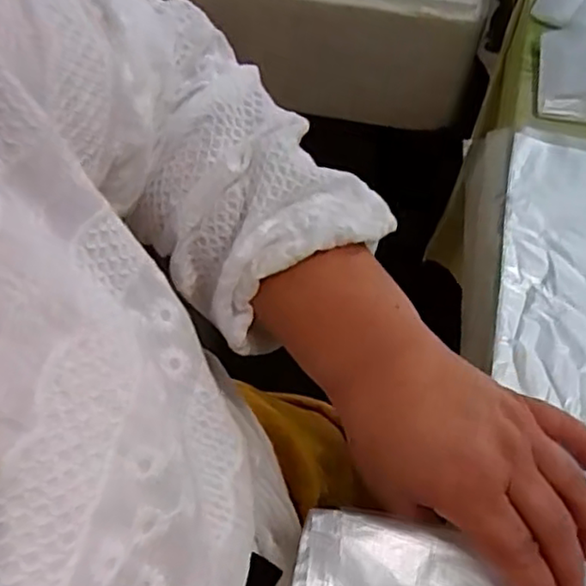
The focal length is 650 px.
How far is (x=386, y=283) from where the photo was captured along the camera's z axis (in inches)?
13.67

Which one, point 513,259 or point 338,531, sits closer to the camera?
point 338,531

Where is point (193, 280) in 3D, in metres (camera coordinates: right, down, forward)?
(-0.055, -0.006, 0.374)

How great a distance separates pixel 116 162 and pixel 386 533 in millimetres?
223

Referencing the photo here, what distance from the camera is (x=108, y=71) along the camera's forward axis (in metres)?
0.29

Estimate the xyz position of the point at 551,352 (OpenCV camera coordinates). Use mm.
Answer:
(156, 37, 385)

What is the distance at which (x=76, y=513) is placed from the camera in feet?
0.71

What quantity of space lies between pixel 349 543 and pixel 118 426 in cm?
14.5

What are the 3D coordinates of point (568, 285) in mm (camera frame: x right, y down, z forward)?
(174, -4, 404)

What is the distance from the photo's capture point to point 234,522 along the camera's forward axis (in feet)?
0.99

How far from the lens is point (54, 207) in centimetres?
25.7

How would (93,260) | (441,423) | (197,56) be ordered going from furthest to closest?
(197,56) → (441,423) → (93,260)

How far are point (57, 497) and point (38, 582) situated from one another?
2.6 cm

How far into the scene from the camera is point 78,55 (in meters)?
0.28

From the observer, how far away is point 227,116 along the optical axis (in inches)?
13.50

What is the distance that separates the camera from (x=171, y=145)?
34.1 cm

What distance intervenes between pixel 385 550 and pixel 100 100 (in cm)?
24.9

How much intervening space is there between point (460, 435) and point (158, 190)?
0.20 metres

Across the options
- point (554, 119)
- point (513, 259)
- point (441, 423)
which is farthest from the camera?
point (554, 119)

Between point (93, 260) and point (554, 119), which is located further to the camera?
point (554, 119)

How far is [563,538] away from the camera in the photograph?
12.28 inches

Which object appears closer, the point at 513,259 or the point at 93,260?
the point at 93,260

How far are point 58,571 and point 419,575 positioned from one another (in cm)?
18.5
